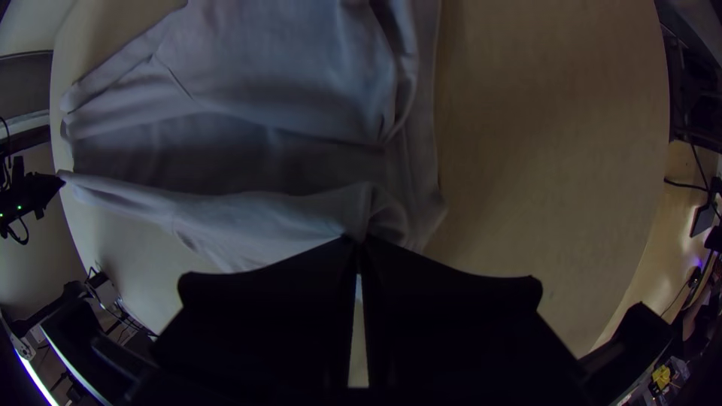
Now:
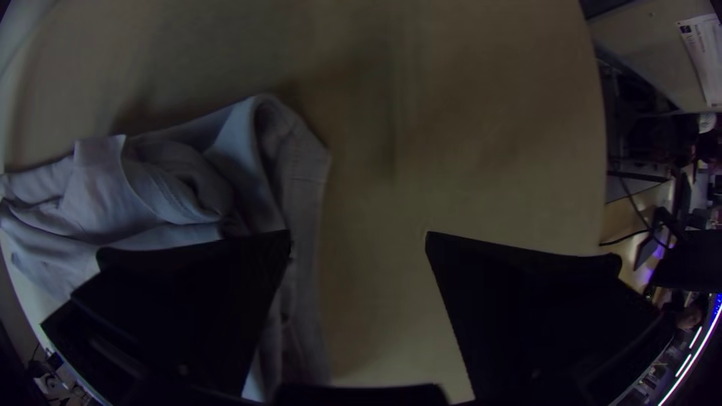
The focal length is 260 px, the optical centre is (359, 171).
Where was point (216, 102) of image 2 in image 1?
out of view
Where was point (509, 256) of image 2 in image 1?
on the gripper
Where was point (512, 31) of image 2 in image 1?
out of view
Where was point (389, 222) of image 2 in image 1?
[497, 29]
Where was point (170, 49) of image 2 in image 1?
out of view
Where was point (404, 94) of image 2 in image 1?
out of view
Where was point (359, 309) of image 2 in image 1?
[473, 114]
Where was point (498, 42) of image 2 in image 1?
out of view
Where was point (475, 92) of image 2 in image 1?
out of view
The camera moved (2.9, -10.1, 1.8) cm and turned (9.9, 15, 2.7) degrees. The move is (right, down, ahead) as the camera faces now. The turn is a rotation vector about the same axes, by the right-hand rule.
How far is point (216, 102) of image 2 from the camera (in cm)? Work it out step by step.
Same point in image 1: out of view, so can't triangulate
Depth by eye ≈ 13.2 cm
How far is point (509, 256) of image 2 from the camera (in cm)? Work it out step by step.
Same point in image 1: it moves with the camera, so can't triangulate
Depth by eye ≈ 6.2 cm
